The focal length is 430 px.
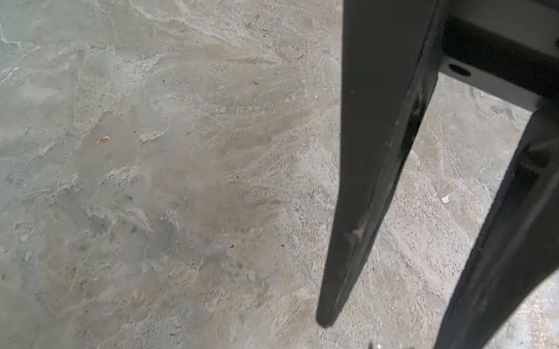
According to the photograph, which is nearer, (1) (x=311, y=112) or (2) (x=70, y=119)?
(1) (x=311, y=112)

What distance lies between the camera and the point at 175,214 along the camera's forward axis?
383 millimetres

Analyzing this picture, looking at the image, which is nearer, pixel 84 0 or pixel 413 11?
pixel 413 11

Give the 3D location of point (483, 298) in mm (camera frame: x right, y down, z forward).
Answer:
(43, 25, 86)

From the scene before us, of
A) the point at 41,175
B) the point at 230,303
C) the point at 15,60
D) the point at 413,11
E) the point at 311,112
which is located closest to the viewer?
the point at 413,11

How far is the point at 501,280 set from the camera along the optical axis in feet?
0.273

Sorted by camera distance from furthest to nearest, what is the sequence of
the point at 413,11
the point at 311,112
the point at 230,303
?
the point at 311,112
the point at 230,303
the point at 413,11

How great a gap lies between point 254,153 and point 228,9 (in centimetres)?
15.8

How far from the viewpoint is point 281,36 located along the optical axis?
42.9 cm

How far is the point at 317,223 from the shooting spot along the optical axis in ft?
1.167

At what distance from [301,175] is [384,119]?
0.288 m

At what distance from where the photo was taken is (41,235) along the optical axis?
39.9cm

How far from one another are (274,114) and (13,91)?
0.251 m

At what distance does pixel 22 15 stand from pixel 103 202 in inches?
9.14

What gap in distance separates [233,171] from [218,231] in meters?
0.050

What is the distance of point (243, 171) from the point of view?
385mm

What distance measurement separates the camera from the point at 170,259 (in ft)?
1.214

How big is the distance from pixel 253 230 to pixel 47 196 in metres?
0.181

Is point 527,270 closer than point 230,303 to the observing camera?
Yes

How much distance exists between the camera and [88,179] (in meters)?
0.411

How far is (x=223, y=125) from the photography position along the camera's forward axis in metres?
0.405

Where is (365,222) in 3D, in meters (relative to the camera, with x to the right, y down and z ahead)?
(0.019, 0.010, 0.093)

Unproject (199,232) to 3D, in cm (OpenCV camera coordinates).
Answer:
(-6.1, 4.3, 37.4)
